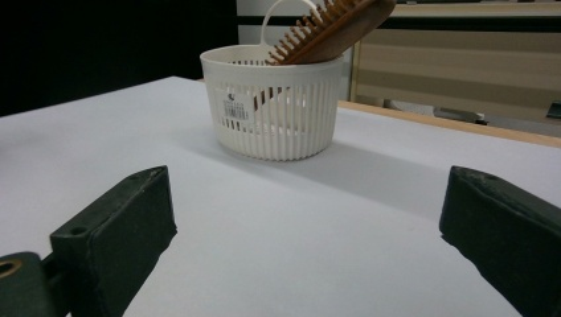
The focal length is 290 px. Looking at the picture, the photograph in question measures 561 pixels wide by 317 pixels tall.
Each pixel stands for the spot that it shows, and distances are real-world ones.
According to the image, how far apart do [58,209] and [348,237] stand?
241mm

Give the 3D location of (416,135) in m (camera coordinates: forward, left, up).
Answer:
(0.356, -0.169, 0.029)

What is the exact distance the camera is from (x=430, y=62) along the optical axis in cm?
125.8

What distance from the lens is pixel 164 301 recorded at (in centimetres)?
16.5

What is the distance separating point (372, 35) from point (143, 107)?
1.189 meters

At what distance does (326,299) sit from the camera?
164 millimetres

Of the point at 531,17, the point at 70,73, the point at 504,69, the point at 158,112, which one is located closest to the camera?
the point at 158,112

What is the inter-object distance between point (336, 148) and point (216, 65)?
0.519 ft

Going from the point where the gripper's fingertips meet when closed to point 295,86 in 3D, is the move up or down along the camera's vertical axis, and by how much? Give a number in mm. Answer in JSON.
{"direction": "up", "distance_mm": 72}

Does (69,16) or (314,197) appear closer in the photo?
(314,197)

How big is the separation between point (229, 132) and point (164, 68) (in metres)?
1.412

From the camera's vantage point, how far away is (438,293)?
0.164 m

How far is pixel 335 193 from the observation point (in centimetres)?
25.4

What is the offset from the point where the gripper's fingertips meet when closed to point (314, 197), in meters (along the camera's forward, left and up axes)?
(0.137, -0.021, -0.027)

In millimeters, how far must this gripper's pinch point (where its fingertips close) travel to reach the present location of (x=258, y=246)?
107

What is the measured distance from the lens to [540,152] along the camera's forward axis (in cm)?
30.7

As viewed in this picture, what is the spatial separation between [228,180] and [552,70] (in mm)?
1340

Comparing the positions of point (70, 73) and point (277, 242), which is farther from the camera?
point (70, 73)

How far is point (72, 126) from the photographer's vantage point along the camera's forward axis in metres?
0.418

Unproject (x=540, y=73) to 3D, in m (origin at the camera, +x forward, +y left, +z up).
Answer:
(1.066, -0.973, 0.318)

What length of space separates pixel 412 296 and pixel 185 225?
0.162 m

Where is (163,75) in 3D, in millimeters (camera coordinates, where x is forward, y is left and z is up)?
(1539, 624, 444)

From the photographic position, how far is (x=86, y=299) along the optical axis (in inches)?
2.38

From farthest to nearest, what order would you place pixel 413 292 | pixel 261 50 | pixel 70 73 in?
pixel 70 73 > pixel 261 50 > pixel 413 292

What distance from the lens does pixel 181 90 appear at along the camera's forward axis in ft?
1.878

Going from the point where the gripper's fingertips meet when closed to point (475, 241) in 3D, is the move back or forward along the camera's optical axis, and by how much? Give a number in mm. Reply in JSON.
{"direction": "back", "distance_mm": 34}

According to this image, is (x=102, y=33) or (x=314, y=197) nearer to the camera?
(x=314, y=197)
